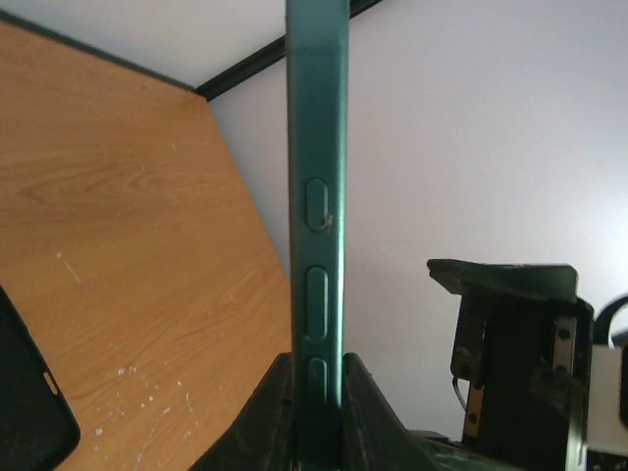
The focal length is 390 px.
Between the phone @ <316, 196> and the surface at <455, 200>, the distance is 0.789 metres.
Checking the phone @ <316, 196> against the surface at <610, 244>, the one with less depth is the phone @ <316, 196>.
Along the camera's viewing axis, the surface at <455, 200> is 0.776 metres out.
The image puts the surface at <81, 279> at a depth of 0.366 metres.
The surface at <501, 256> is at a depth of 0.772 metres.
